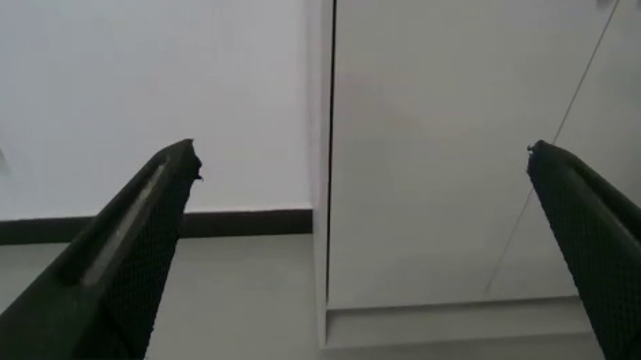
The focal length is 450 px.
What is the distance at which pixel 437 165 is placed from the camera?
16.94 inches

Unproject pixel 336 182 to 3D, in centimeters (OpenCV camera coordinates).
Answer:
(1.5, 0.3, 43.4)

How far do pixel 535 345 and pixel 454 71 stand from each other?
0.561 meters

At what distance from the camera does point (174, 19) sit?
56.4 cm

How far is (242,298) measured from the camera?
74.8 centimetres

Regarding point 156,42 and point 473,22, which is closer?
point 473,22

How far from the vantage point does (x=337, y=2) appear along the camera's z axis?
12.36 inches

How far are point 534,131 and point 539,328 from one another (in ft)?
1.537

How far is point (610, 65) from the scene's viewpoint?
369 millimetres

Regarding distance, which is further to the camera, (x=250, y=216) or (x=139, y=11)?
(x=250, y=216)

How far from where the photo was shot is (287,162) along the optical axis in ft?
2.374

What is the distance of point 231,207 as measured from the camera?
781 mm

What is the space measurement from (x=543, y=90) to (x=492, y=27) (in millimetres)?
85

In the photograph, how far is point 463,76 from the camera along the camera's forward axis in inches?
14.35

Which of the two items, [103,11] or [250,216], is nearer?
[103,11]

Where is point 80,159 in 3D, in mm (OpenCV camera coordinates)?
(-372, -32, 692)

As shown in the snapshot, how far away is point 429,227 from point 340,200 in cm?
11.6

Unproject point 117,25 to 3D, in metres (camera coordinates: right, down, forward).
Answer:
(-0.259, -0.197, 0.564)

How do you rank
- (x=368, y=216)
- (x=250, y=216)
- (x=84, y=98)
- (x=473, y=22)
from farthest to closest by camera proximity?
(x=250, y=216) > (x=84, y=98) > (x=368, y=216) > (x=473, y=22)

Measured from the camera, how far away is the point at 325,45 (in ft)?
1.093

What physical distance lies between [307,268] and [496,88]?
1.660 ft

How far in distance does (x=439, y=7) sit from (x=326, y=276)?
0.342 m

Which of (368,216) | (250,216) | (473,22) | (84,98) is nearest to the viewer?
(473,22)
